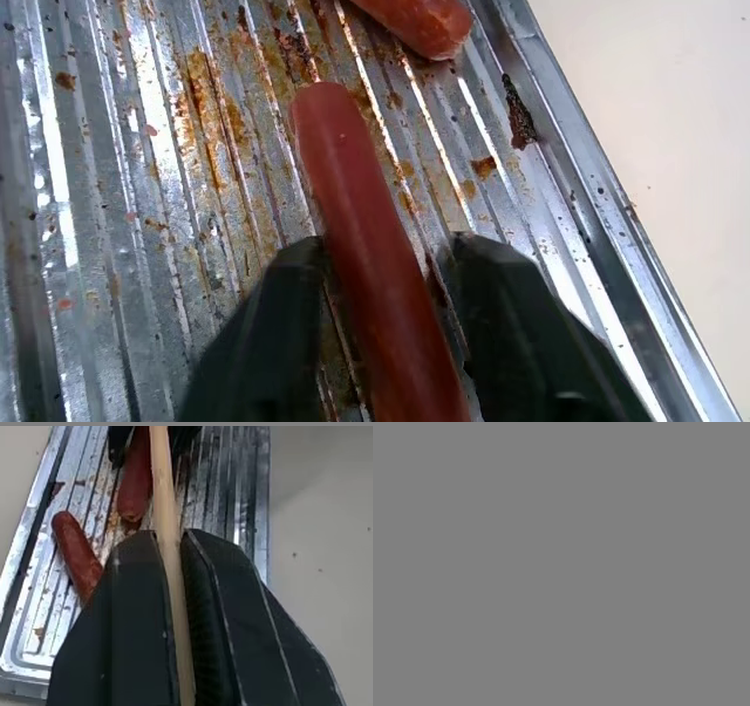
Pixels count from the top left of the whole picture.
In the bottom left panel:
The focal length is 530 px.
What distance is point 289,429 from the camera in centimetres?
35.3

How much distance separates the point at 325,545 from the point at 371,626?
51 millimetres

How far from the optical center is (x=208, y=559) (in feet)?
0.267

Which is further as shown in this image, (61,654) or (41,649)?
(41,649)

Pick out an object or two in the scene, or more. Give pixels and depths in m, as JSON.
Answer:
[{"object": "skewer", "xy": [165, 498], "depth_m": 0.108}]

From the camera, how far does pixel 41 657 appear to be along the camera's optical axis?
24.8cm

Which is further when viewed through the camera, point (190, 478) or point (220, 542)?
point (190, 478)

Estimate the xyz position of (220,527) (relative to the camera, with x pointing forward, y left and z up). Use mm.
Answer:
(298, -18, 22)

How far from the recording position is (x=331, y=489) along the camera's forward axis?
12.92 inches

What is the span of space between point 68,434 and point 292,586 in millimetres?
165

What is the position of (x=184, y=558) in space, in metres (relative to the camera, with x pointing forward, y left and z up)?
(0.090, 0.001, 0.001)

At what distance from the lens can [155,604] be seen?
0.239 feet

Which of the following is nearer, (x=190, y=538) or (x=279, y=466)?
(x=190, y=538)

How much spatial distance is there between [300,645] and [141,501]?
0.757 ft

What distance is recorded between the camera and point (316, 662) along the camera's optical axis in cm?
6.9

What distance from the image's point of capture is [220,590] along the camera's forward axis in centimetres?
7.5

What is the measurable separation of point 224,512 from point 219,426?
6.9 cm

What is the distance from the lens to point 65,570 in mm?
270
